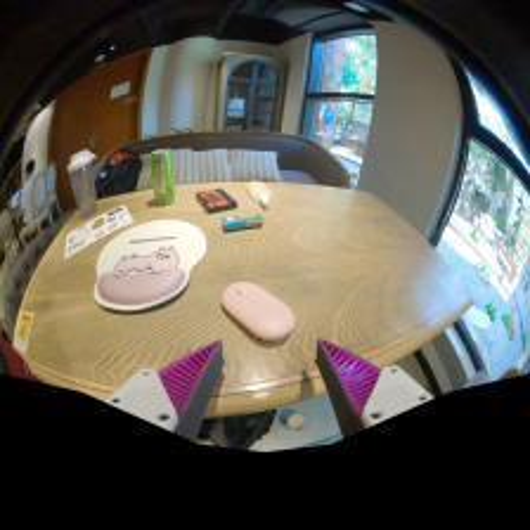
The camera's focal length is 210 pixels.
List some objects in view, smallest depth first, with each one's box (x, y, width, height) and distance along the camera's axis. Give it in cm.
1. white plastic object: [362, 364, 71, 62], 7.0 cm
2. white plastic object: [104, 369, 73, 62], 7.0 cm
3. pink computer mouse: [222, 282, 71, 59], 24.7 cm
4. mouse pad with wrist rest: [95, 220, 111, 92], 30.8 cm
5. green bottle: [151, 149, 24, 57], 41.2 cm
6. black and orange box: [196, 189, 41, 24], 49.1 cm
7. white plastic object: [248, 182, 24, 26], 54.3 cm
8. white plastic object: [284, 412, 24, 19], 61.0 cm
9. black backpack: [95, 156, 47, 43], 100.8 cm
10. striped cushion: [175, 149, 57, 36], 111.8 cm
11. striped cushion: [137, 154, 17, 38], 112.7 cm
12. striped cushion: [230, 149, 52, 33], 120.5 cm

